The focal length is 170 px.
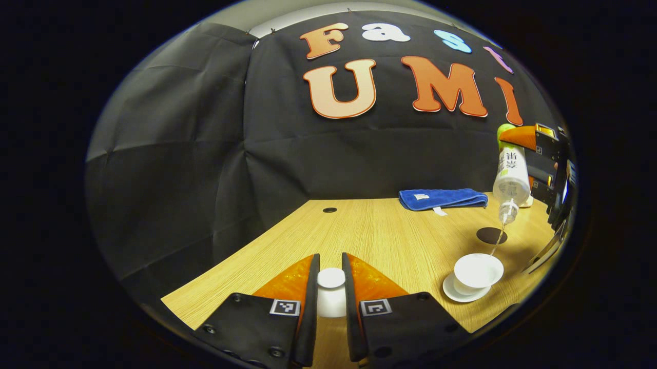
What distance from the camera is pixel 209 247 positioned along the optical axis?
1.457ft

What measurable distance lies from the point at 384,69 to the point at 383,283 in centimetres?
75.8

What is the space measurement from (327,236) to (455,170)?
22.68 inches

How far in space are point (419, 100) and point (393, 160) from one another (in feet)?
1.002

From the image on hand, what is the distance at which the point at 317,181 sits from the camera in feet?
2.342

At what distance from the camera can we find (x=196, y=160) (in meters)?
0.416

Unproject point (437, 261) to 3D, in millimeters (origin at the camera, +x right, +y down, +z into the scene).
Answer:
(212, 165, 240)

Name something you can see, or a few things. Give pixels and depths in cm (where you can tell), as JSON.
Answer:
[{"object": "wooden table", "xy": [380, 236], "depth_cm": 38.8}, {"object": "white teacup lid", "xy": [331, 279], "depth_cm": 10.1}, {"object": "folded blue cloth", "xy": [442, 198], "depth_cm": 51.9}, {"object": "dark round coaster", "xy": [491, 235]}, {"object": "bottle", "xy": [510, 177]}]

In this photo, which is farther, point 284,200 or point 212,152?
point 284,200

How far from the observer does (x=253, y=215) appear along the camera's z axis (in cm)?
69.6

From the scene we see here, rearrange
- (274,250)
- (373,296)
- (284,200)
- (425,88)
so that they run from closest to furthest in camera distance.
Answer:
(373,296) < (274,250) < (425,88) < (284,200)

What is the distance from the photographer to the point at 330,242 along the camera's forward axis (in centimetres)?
38.1

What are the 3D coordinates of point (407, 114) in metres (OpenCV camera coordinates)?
(0.303, -0.322, 0.523)

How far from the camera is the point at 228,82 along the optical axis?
0.474 m

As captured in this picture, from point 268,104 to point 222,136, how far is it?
255 millimetres

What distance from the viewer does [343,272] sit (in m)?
0.109

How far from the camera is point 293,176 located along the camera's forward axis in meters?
0.715

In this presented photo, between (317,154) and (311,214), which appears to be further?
(317,154)
